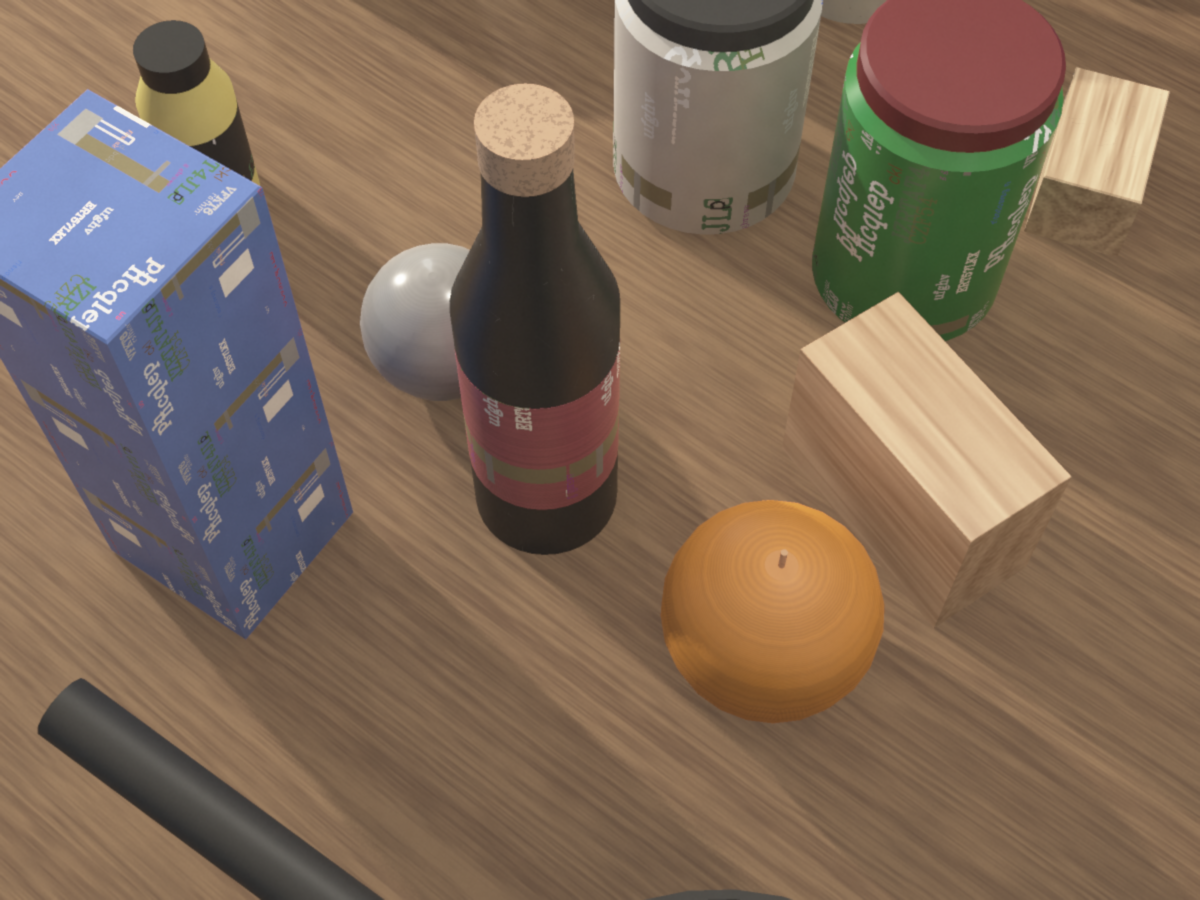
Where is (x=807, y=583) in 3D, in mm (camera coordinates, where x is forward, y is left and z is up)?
(581, -74, -48)

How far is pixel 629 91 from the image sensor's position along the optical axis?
2.284 feet

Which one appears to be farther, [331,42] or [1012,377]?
[331,42]

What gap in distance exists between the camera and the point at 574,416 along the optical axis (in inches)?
22.95

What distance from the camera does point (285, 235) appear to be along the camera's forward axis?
2.479ft

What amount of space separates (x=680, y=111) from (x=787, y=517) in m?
0.189

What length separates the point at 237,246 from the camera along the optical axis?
0.503 metres

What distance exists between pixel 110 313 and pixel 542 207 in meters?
0.133

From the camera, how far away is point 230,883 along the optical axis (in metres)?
0.603

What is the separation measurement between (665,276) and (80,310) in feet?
1.074

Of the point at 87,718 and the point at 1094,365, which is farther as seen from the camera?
the point at 1094,365

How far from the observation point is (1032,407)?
2.322 ft

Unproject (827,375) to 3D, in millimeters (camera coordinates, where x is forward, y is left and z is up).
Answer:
(625, -88, 29)

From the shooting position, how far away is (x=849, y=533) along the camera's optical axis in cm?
60.9

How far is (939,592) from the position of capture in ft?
2.077

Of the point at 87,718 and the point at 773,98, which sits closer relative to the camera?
the point at 87,718

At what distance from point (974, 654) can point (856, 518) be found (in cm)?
7.2
